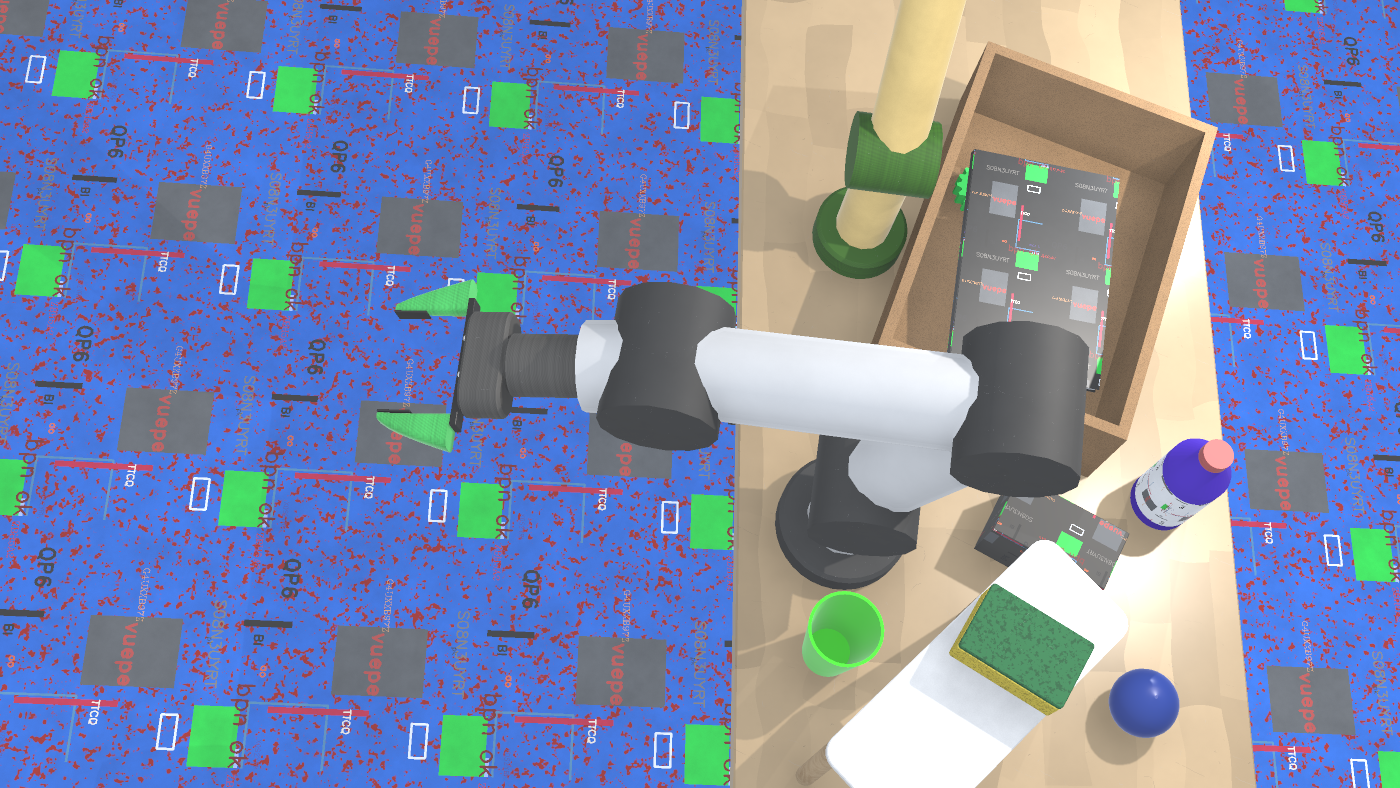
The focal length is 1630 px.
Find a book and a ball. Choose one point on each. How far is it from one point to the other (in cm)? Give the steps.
Book: at (1035, 250), depth ≈ 170.8 cm
Ball: at (1144, 703), depth ≈ 155.6 cm
Gap across the image ≈ 45.3 cm
Depth gap = 170.8 - 155.6 = 15.2 cm
Distance = √(gap across the image² + depth gap²) = √(45.3² + 15.2²) = 47.8 cm
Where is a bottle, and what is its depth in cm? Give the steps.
Pixel: (1182, 483)
Opposite edges: (1163, 456), (1204, 506)
Size in the image = √((1204 - 1163)² + (506 - 456)²) = 65 px
Actual size ≈ 6.2 cm
Depth = focal length × actual size / size in the image = 1630 × 6.2 / 65 = 155.5 cm
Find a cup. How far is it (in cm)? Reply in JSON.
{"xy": [842, 633], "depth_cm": 160.9}
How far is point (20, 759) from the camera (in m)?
2.225
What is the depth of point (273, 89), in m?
2.625
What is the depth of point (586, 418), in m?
2.481
